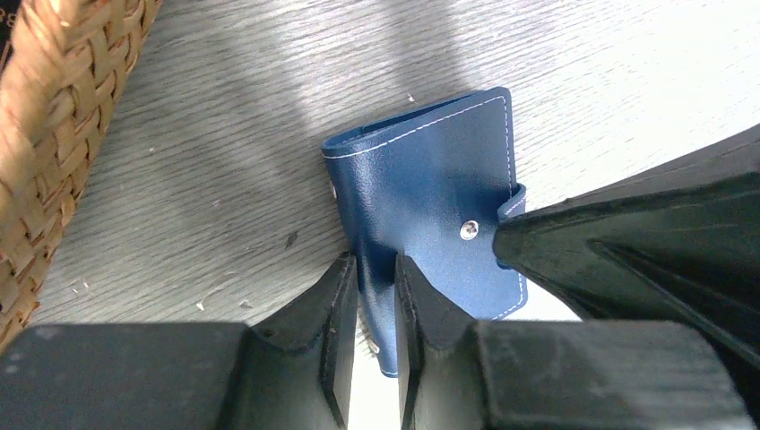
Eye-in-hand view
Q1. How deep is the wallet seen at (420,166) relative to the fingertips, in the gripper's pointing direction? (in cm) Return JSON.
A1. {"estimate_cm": 1.7}

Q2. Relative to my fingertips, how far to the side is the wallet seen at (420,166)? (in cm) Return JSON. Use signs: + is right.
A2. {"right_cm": 1.7}

